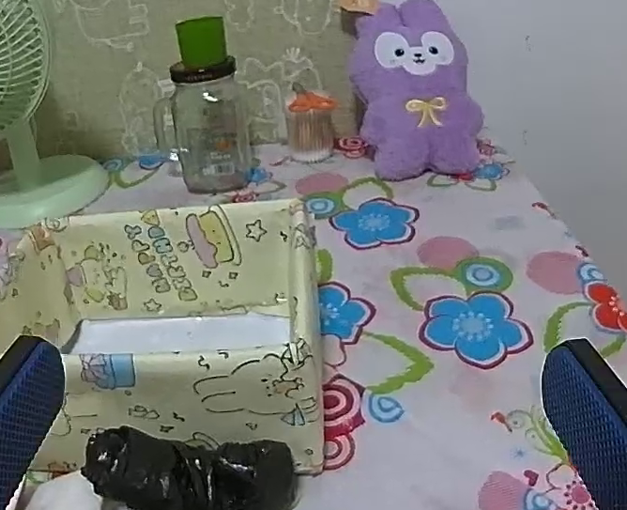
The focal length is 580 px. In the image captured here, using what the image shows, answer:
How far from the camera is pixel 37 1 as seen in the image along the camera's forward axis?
1.496ft

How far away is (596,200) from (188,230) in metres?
0.678

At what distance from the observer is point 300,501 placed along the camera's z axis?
293 millimetres

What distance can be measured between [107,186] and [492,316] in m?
0.474

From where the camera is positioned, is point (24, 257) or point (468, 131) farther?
point (468, 131)

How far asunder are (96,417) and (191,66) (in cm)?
39.9

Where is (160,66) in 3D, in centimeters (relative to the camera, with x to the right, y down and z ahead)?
(-19.4, -23.6, 68.6)

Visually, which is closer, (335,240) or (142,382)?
(142,382)

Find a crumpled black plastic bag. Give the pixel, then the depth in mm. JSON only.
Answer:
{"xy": [194, 479], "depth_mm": 255}

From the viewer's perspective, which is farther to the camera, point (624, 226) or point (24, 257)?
point (624, 226)

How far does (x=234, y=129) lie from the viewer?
601 mm

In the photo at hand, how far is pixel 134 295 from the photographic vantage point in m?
0.408

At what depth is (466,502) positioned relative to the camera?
0.280 metres

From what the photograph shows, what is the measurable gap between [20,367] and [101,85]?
26.84 inches

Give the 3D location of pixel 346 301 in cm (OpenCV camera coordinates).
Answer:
(2.5, 3.6, 44.0)

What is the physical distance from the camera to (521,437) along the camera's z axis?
312mm

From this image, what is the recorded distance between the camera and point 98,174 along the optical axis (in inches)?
26.08

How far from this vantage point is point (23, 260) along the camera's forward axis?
352mm
